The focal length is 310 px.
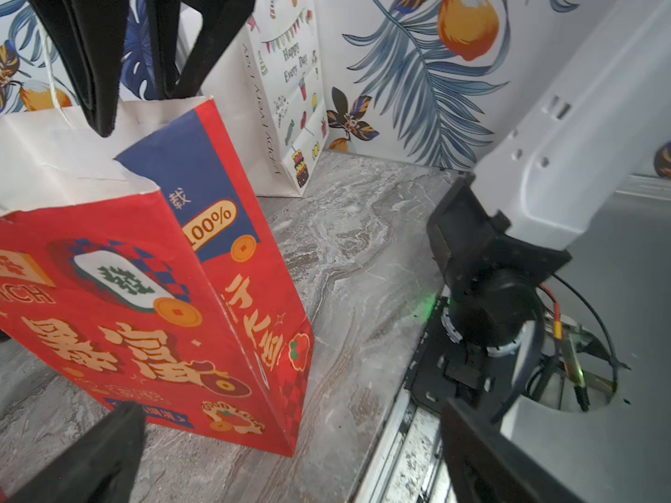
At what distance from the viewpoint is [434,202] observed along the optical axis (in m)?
0.48

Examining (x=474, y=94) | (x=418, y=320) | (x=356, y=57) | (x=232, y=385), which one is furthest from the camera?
(x=356, y=57)

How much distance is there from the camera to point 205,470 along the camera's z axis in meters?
0.28

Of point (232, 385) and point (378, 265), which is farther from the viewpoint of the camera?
point (378, 265)

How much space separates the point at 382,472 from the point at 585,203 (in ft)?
0.77

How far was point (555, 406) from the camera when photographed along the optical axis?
0.954 feet

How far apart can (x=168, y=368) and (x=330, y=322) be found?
0.19m

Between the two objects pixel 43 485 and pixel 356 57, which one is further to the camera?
pixel 356 57

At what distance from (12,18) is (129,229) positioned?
0.70m

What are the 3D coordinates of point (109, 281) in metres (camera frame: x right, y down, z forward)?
(-0.117, 0.015, 0.147)

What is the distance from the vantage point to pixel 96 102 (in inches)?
4.61

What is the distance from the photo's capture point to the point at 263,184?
21.26 inches

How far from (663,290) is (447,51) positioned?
0.37 meters

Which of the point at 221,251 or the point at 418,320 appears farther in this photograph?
the point at 418,320

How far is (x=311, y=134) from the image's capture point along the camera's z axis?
1.888 ft

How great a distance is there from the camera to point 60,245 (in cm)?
13.0

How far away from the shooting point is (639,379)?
302 millimetres

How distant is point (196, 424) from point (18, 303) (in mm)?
175

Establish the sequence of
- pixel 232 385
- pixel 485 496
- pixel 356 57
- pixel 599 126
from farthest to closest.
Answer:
pixel 356 57 → pixel 232 385 → pixel 599 126 → pixel 485 496

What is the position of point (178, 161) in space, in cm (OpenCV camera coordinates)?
(-7.1, -3.8, 13.1)

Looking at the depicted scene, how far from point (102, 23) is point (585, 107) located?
0.735 ft

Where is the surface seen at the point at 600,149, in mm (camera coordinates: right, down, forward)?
(137, -51, 184)

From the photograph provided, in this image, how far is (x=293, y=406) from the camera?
280 mm
